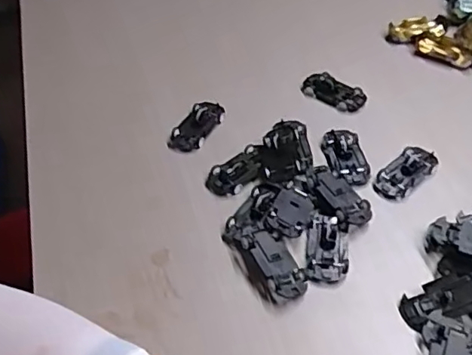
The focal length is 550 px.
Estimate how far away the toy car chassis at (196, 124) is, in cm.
52.2
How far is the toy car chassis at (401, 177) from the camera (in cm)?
47.9
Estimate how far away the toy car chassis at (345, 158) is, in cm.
49.2
